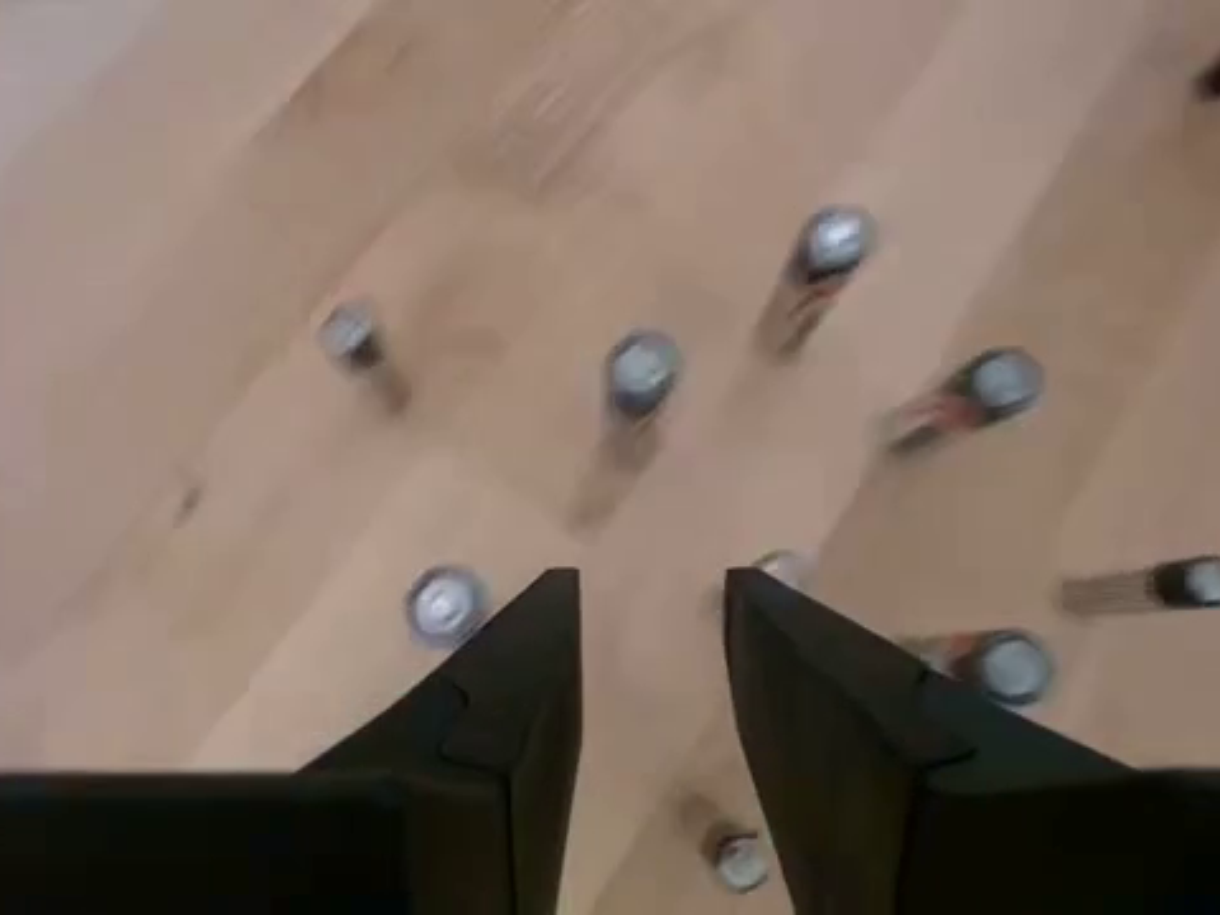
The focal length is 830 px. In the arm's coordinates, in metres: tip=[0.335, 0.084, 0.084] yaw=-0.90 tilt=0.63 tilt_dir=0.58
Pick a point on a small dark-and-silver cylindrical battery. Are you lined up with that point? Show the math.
Small dark-and-silver cylindrical battery: pixel (1198, 583)
Spot straight below the gripper: (601, 651)
Gap right in the picture ≈ 0.116 m
Gap up in the picture ≈ 0.010 m
Picture right, in the arm's axes = (cos(yaw), sin(yaw)) = (cos(-0.90), sin(-0.90)) = (0.622, -0.783)
Picture up, in the arm's axes = (-sin(yaw), cos(yaw)) = (0.783, 0.622)
Move = gap right * picture right + gap up * picture up = 0.116 * (0.622, -0.783) + 0.010 * (0.783, 0.622) = (0.080, -0.085) m
Target = tip + move = (0.335, 0.084) + (0.080, -0.085) = (0.415, -0.001) m
Length of the move = sqrt(0.080^2 + (-0.085)^2) = 0.117 m
Lined up (within 0.02 m)? 0.117 >= 0.02, so no
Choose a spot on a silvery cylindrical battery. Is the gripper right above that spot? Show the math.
Silvery cylindrical battery: pixel (837, 232)
Spot straight below the gripper: (601, 651)
Gap right in the picture ≈ 0.046 m
Gap up in the picture ≈ 0.082 m
Picture right, in the arm's axes = (cos(yaw), sin(yaw)) = (cos(-0.90), sin(-0.90)) = (0.622, -0.783)
Picture up, in the arm's axes = (-sin(yaw), cos(yaw)) = (0.783, 0.622)
Move = gap right * picture right + gap up * picture up = 0.046 * (0.622, -0.783) + 0.082 * (0.783, 0.622) = (0.093, 0.015) m
Target = tip + move = (0.335, 0.084) + (0.093, 0.015) = (0.428, 0.099) m
Length of the move = sqrt(0.093^2 + 0.015^2) = 0.094 m
Lined up (within 0.02 m)? 0.094 >= 0.02, so no
